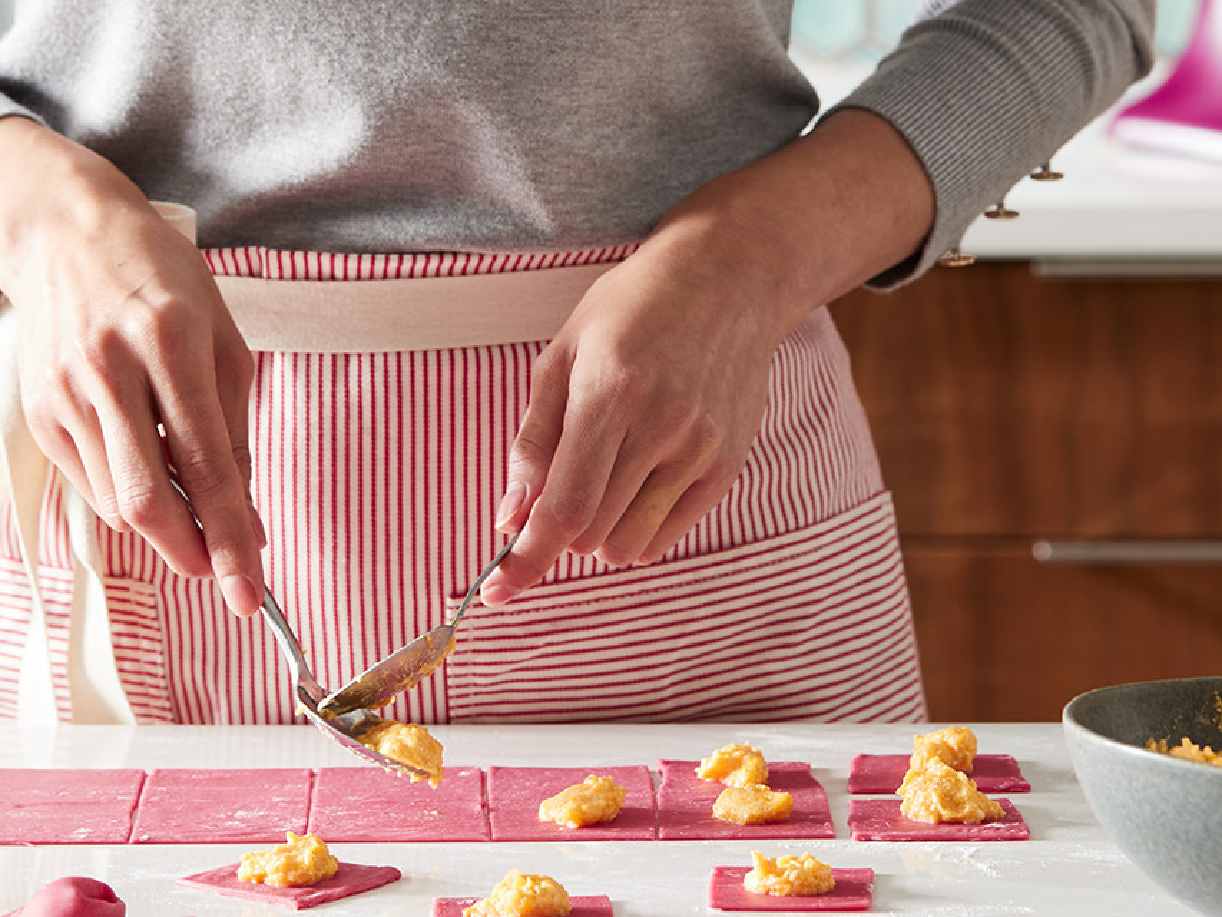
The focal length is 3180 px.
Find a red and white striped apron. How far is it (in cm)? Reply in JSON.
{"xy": [378, 550], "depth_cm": 122.0}
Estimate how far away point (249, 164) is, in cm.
124.9
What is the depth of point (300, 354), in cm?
121.8
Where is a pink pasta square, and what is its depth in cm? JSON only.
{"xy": [898, 767], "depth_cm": 108.8}
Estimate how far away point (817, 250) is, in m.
1.168
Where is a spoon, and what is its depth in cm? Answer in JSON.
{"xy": [313, 698], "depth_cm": 106.8}
